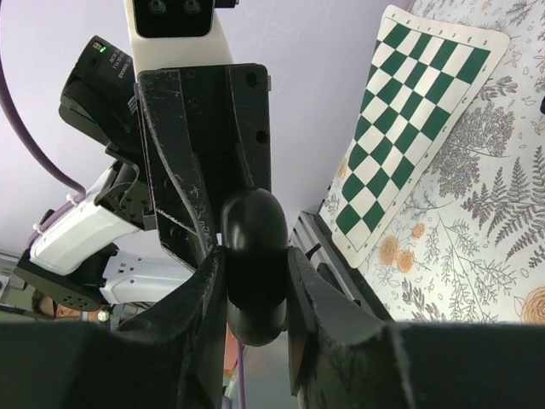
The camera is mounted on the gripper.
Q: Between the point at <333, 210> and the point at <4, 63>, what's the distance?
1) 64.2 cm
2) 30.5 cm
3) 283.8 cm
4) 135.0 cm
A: 1)
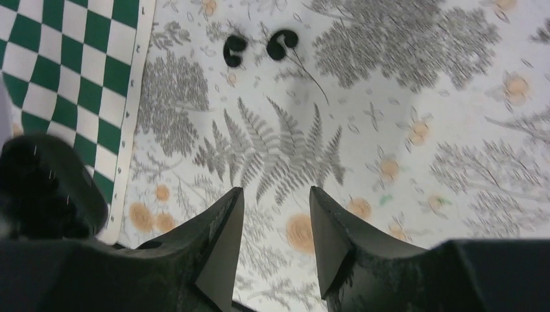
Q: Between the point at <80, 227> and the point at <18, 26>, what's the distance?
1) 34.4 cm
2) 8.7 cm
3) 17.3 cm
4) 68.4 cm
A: 1)
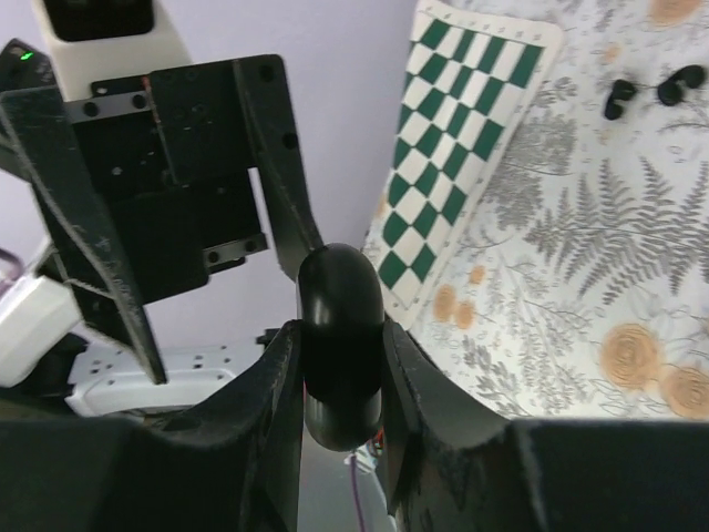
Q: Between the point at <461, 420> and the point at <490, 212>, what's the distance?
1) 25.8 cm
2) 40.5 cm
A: 2)
